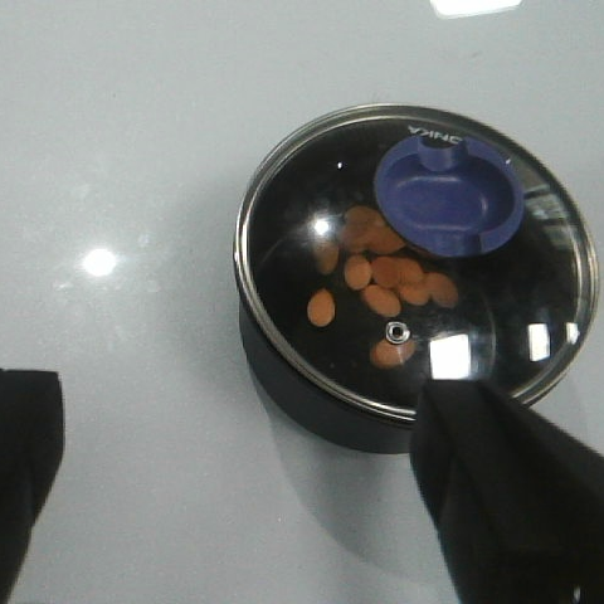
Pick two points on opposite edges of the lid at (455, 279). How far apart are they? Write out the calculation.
Actual size ≈ 17.1 cm
Edges: (245, 197), (586, 330)
Size in pixels = √((586 − 245)² + (330 − 197)²) = 366 px
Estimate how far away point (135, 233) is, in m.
0.404
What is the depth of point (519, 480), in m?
0.084
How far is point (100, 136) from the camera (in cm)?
43.6
